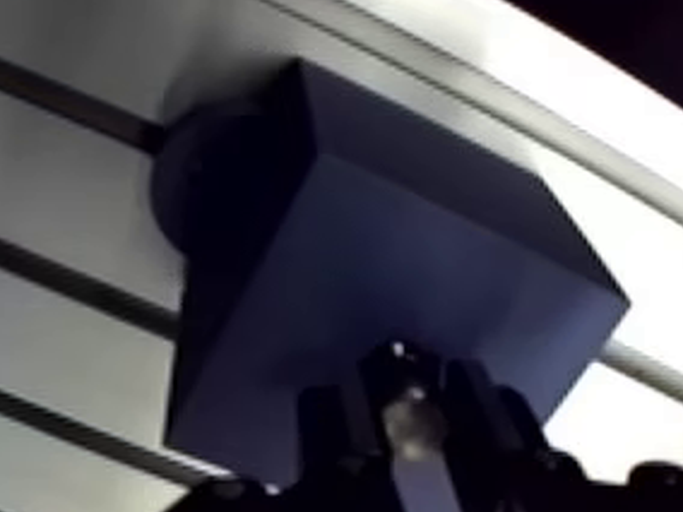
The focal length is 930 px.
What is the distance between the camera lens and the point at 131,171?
0.241m

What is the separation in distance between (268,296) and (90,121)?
8.9 cm

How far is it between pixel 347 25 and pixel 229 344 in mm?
95

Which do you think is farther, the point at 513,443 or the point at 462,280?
the point at 462,280

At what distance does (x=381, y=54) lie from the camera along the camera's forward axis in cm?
23.5

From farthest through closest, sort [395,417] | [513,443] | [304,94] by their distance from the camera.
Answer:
[304,94] → [395,417] → [513,443]

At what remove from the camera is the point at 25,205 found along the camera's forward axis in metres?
0.242

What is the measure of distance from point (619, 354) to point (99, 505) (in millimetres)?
176

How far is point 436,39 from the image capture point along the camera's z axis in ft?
0.754

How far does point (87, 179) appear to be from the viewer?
240 millimetres

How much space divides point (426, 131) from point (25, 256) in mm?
118

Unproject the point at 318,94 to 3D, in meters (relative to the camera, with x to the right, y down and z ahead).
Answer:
(-0.005, -0.036, 0.207)

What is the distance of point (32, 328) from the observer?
0.851 ft

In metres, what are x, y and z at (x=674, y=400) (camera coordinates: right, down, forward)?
(0.110, 0.046, 0.286)

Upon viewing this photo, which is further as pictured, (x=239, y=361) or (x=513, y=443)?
(x=239, y=361)

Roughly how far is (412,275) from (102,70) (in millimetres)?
102

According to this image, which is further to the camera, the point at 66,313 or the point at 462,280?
the point at 66,313

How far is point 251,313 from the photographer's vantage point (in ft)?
0.592

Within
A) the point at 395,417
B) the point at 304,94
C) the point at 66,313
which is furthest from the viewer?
the point at 66,313

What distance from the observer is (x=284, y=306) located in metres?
0.180

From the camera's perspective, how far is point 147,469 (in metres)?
0.287

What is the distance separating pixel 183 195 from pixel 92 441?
0.317ft

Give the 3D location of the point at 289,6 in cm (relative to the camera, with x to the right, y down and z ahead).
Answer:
(-1.2, -6.4, 22.9)
